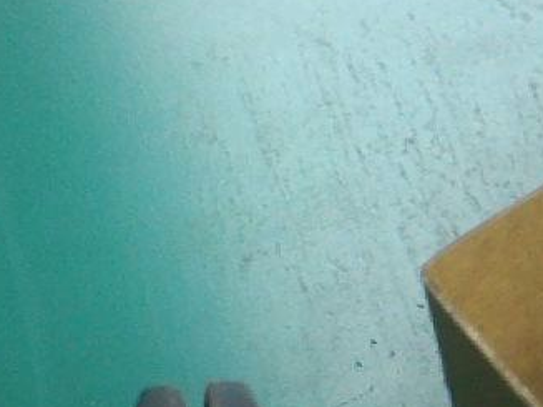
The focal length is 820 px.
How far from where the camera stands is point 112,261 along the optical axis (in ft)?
1.450

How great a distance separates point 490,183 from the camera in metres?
0.442

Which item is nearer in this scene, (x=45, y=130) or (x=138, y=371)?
(x=138, y=371)

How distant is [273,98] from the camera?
478 millimetres

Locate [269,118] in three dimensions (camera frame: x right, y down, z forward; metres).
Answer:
(-0.001, -0.048, 0.472)

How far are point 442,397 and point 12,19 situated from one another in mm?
347

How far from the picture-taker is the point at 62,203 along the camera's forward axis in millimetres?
459

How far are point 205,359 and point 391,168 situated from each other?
14.3 centimetres

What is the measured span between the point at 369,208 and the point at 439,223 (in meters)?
0.036

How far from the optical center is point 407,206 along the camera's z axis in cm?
44.1

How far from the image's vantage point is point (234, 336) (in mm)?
418

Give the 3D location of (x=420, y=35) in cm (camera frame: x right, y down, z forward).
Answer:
(8.4, -9.6, 48.7)

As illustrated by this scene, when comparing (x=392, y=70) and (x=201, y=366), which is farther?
(x=392, y=70)

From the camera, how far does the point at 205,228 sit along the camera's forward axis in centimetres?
44.6

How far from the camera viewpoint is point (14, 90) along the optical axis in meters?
0.496

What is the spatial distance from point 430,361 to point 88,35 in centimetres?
28.4

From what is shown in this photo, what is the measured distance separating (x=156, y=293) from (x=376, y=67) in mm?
180

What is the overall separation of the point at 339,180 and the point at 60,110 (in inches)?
6.81

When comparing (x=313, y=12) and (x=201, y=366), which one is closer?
(x=201, y=366)

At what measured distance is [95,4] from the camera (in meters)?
0.520

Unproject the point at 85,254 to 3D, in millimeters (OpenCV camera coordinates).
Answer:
(-102, 28, 445)
